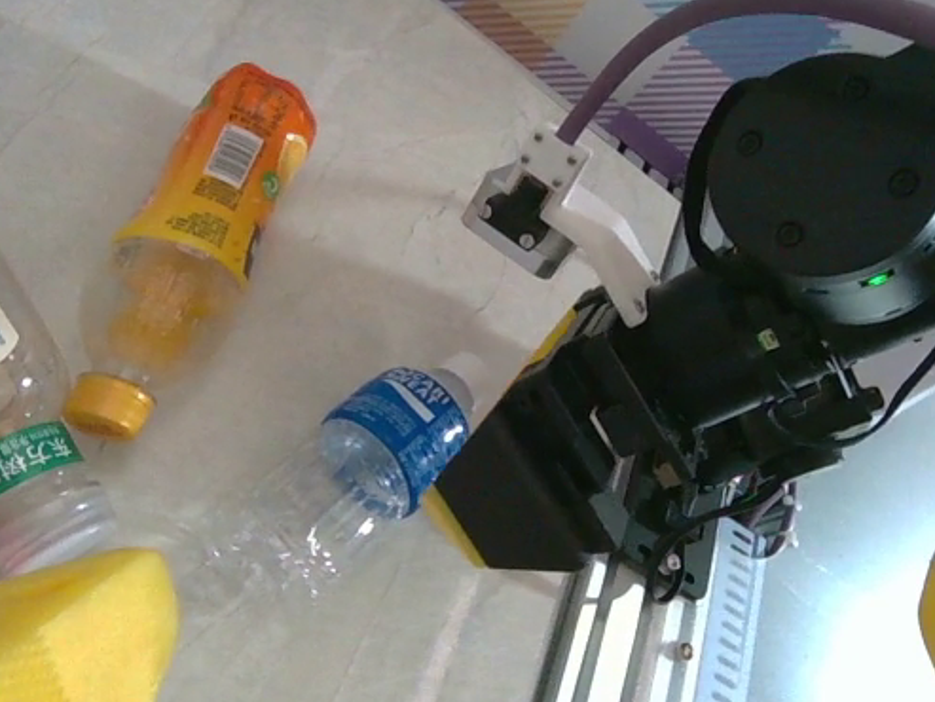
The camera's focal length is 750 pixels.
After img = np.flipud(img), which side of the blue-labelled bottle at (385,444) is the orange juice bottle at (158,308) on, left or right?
left
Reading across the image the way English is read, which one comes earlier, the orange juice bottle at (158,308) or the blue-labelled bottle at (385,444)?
the orange juice bottle
